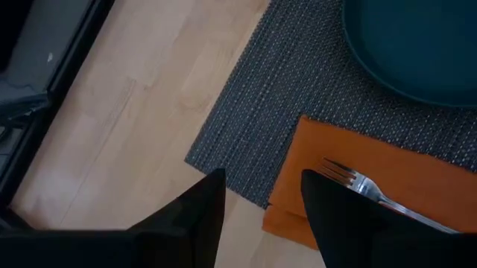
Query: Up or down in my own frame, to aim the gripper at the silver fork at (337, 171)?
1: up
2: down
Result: 2: down
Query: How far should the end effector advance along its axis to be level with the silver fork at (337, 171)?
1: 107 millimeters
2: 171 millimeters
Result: 1: 107 millimeters
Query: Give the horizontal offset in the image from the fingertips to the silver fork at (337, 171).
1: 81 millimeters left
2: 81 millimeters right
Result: 2: 81 millimeters right
